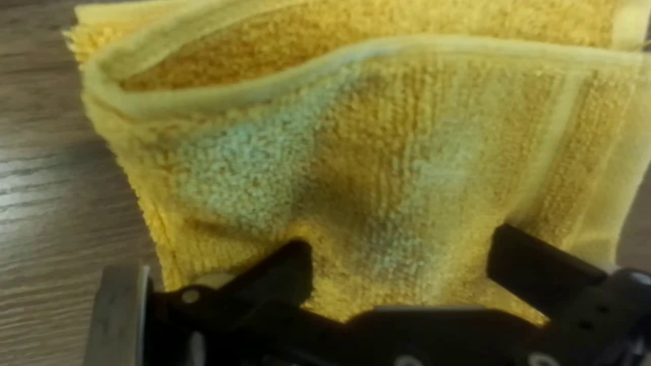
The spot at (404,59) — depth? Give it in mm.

Around 111 millimetres

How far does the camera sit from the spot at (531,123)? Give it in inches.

Around 4.9 inches

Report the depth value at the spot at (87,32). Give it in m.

Around 0.103 metres

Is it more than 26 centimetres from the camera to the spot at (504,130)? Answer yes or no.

No

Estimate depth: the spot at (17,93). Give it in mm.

Around 107 millimetres

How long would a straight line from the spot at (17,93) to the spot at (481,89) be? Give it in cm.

Around 13.8 centimetres

